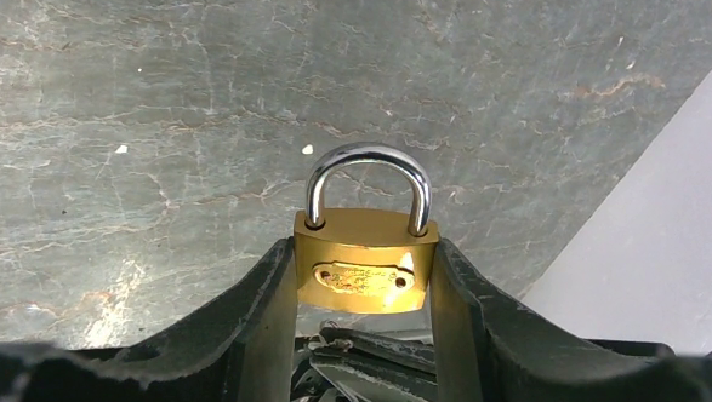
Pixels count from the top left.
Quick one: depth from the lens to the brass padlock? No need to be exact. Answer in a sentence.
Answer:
In camera coordinates, the brass padlock has a depth of 143mm.
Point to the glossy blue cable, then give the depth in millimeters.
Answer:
I don't see any glossy blue cable in this image.
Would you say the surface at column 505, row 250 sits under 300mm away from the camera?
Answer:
No
